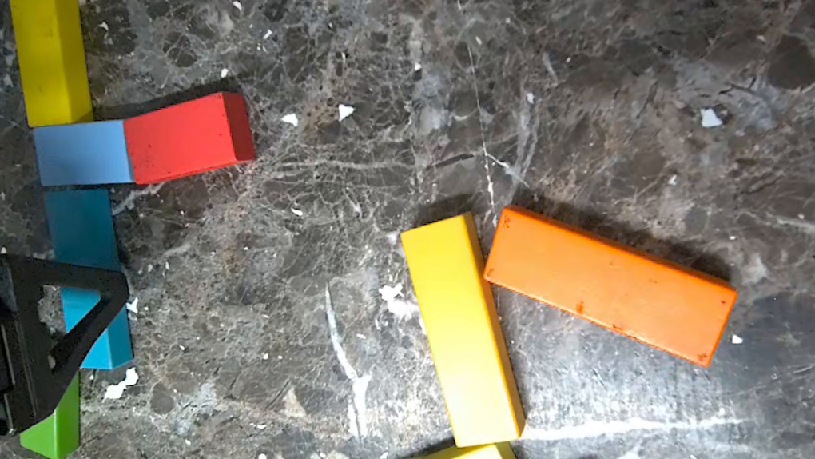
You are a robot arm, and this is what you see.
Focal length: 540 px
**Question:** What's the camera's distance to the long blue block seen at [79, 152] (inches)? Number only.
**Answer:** 10.4

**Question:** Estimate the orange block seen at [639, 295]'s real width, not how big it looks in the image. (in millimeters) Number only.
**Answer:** 29

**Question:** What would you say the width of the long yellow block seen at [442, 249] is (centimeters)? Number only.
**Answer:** 3.0

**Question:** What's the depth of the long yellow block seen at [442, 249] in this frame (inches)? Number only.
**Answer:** 8.6

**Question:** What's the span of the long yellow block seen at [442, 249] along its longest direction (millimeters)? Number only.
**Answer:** 88

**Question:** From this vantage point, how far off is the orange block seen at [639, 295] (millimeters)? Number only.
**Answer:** 198

